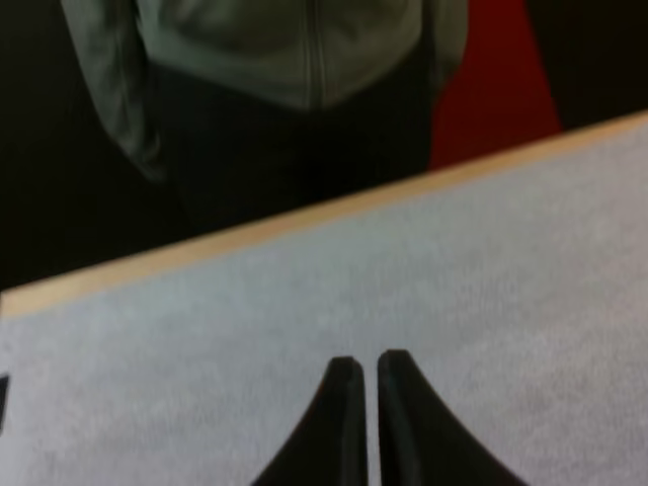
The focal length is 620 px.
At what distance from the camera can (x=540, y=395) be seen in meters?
0.491

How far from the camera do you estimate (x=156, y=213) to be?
114.4cm

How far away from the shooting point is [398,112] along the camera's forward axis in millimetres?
782

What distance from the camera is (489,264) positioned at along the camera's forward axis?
2.019ft

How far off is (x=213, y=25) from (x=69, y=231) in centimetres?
64.4

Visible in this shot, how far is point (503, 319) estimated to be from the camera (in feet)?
1.829

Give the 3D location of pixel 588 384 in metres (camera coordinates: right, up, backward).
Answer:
(0.200, -0.103, -0.493)

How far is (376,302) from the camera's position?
594 millimetres

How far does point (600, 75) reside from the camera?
3.547ft

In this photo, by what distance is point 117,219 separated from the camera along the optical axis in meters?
1.145

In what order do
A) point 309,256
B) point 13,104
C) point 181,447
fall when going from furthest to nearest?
point 13,104 → point 309,256 → point 181,447

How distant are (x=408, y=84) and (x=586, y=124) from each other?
51.2 cm

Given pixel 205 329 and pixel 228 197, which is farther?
pixel 228 197

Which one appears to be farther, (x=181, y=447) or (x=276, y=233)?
(x=276, y=233)

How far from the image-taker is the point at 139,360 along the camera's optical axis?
1.884 ft

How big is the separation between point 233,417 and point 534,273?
1.021 ft

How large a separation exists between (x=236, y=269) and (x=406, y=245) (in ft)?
0.600

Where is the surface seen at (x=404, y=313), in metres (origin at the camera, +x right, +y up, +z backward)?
(0.063, -0.056, -0.579)

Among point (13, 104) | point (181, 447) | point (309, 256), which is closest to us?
point (181, 447)

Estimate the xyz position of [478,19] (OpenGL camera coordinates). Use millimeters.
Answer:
(218, 361, -957)

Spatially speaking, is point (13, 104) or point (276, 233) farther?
point (13, 104)

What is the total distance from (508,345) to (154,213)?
0.794 meters

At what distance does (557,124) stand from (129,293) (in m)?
0.817
